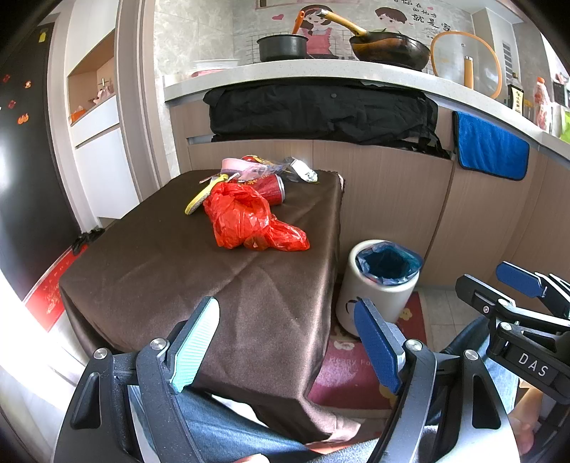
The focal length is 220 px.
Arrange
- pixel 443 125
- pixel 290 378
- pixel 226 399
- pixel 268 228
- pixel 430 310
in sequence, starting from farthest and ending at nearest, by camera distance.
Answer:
pixel 430 310 > pixel 443 125 > pixel 268 228 > pixel 226 399 > pixel 290 378

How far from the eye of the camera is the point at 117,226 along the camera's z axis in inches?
16.63

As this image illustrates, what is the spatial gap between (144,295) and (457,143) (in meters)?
0.77

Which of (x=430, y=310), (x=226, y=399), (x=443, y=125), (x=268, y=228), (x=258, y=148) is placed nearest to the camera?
(x=226, y=399)

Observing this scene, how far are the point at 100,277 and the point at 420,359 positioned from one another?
1.425 feet

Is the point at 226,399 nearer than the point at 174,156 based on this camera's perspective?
Yes

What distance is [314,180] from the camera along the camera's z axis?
1.697 ft

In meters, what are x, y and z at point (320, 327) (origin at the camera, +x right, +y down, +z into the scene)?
(0.039, 0.099, 0.233)

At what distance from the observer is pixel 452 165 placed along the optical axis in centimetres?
48.0

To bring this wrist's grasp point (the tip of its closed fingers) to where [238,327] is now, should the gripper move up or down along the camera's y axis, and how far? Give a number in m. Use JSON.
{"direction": "down", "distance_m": 0.059}

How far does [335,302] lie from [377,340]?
0.76 meters

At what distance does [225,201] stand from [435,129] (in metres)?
0.56

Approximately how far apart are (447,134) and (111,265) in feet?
2.79

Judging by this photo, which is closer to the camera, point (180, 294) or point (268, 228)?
point (180, 294)

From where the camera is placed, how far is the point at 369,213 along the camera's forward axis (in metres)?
0.66

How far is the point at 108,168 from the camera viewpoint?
3.337ft

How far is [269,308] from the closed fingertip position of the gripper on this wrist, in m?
0.12

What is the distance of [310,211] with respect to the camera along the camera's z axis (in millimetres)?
418

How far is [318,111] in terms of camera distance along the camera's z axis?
1.616 feet

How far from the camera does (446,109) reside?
15.64 inches

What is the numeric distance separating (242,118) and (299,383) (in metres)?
0.64

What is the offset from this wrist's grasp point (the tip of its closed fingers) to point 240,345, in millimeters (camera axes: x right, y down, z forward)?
(-46, 73, 73)

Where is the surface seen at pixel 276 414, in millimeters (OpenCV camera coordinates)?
(-10, 189, 183)

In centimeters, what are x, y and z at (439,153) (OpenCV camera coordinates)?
(44.3, -24.9, 48.2)

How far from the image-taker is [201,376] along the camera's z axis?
17.9 centimetres

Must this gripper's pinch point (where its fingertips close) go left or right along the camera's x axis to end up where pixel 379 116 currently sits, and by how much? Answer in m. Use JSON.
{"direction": "right", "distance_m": 0.244}

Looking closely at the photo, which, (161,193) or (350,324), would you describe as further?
(350,324)
